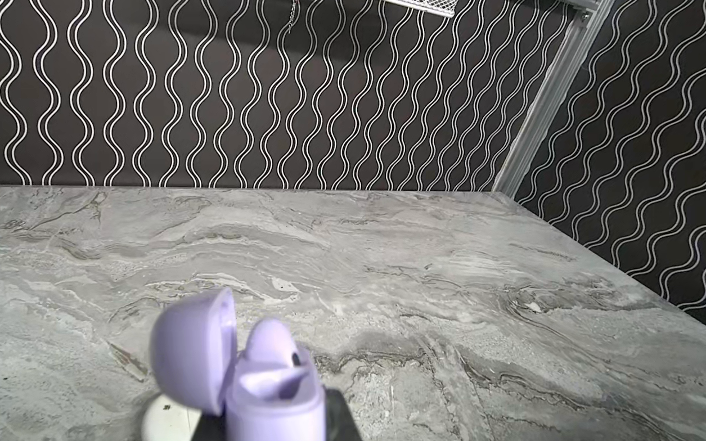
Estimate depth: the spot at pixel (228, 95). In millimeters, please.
563

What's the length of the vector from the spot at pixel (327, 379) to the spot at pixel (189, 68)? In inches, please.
17.2

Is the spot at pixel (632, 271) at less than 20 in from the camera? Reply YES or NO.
NO.

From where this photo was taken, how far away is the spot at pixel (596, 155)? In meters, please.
0.864

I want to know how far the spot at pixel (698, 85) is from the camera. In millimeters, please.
734

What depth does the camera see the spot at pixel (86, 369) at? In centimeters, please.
28.3

